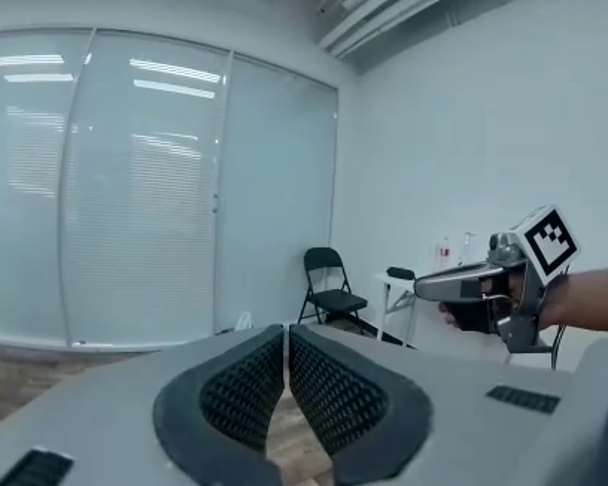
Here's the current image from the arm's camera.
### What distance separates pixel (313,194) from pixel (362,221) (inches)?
Just about 21.4 inches.

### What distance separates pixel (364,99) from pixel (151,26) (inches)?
Just about 82.7 inches.

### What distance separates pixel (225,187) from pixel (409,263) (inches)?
Just about 61.5 inches.

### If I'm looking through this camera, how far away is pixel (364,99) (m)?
The camera is 2.048 meters from pixel (364,99).

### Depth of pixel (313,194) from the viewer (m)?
2.031 meters from the camera.

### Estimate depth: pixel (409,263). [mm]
Depth: 1746 millimeters.

